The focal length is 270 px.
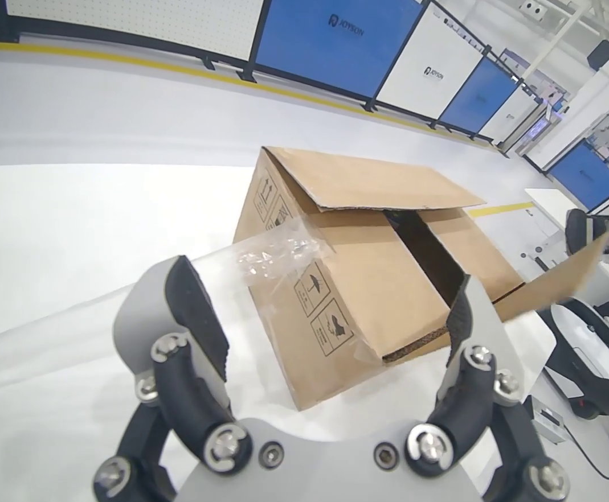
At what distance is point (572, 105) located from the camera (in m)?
4.361

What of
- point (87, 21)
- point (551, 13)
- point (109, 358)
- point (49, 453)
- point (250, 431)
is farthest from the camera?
point (551, 13)

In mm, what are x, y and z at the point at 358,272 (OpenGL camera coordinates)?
(45, -18, -221)

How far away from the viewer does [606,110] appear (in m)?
3.915

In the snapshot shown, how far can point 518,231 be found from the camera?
2.797 meters

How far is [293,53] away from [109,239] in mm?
2559

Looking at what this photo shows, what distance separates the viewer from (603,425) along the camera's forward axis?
1.342 metres

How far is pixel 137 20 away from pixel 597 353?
11.096 ft

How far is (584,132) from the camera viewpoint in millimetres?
4313

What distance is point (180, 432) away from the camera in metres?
0.064

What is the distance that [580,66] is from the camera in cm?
423.4

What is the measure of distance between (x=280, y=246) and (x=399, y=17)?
313.7 cm

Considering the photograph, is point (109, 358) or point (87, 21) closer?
point (109, 358)

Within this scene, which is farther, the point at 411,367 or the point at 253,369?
the point at 411,367

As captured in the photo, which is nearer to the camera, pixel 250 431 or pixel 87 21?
pixel 250 431

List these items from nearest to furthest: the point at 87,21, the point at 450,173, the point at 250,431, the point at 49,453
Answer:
1. the point at 250,431
2. the point at 49,453
3. the point at 87,21
4. the point at 450,173

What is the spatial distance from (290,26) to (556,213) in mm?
2264

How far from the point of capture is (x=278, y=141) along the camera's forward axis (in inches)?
76.06

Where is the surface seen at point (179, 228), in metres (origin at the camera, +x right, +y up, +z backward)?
(-0.169, 0.030, -0.383)

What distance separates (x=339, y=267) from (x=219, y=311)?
0.601ft

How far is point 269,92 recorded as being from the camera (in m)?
2.344

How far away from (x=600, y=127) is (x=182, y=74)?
681.3cm

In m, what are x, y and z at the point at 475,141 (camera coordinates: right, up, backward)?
(2.981, 1.935, -4.535)
